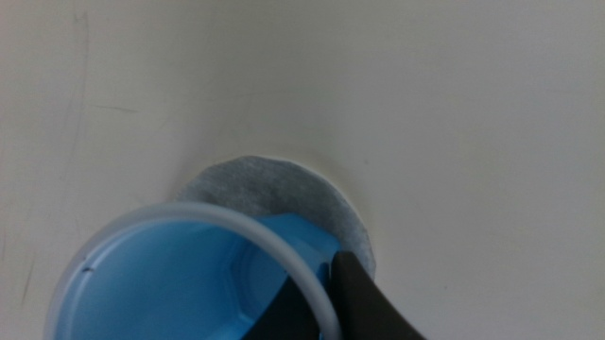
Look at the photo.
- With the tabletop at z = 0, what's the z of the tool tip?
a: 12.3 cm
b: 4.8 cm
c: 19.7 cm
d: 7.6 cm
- b
